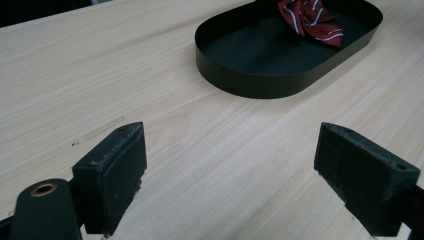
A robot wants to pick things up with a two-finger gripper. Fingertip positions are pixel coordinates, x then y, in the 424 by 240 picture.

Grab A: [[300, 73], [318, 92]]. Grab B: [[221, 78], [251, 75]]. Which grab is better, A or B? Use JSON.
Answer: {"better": "A", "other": "too_narrow"}

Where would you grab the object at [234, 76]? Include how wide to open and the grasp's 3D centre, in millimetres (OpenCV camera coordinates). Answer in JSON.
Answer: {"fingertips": [[295, 71], [341, 83]], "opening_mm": 50, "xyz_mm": [122, -48, 244]}

